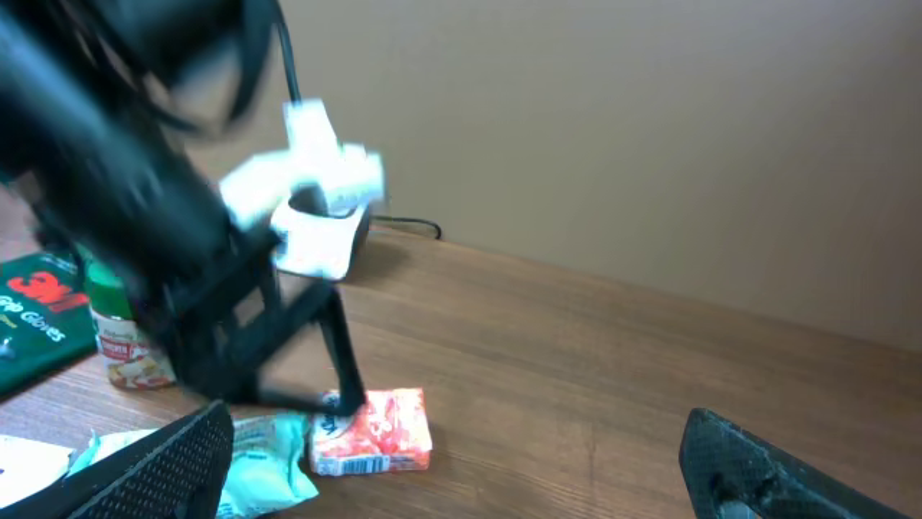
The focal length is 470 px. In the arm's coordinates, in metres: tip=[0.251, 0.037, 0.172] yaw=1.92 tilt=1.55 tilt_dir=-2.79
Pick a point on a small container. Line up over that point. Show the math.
Small container: pixel (130, 346)
Where the gripper would land: below the image
Gap right in the image ≈ -0.192 m
Gap up in the image ≈ 0.175 m
Image right, in the arm's axes = (cos(yaw), sin(yaw)) = (cos(1.92), sin(1.92)) = (-0.342, 0.940)
Image up, in the arm's axes = (-sin(yaw), cos(yaw)) = (-0.940, -0.342)
Move = gap right × image right + gap up × image up = -0.192 × (-0.342, 0.940) + 0.175 × (-0.940, -0.342) = (-0.099, -0.240) m
Goal = tip + move = (0.251, 0.037) + (-0.099, -0.240) = (0.152, -0.203) m
Distance to move = √((-0.099)² + (-0.240)²) = 0.260 m
Lined up already (within 0.02 m)? 0.260 ≥ 0.02, so no
